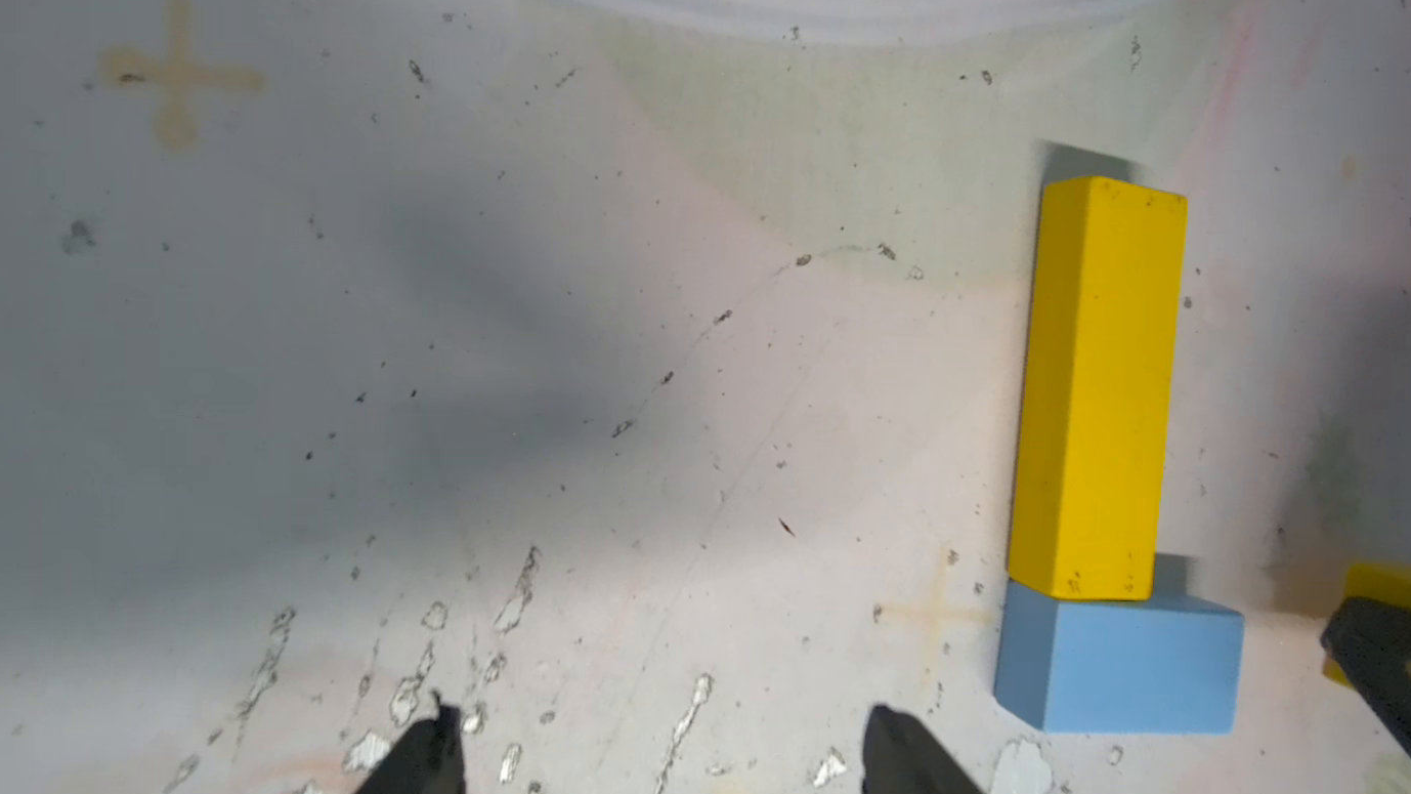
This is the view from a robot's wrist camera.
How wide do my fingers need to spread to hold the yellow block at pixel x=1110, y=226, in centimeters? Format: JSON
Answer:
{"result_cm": 3.3}
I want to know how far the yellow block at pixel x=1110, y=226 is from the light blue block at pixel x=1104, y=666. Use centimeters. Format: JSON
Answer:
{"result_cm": 9.4}
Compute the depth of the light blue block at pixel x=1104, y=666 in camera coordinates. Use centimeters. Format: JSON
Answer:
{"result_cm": 15.7}
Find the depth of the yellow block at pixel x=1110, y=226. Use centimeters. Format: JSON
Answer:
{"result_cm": 15.7}
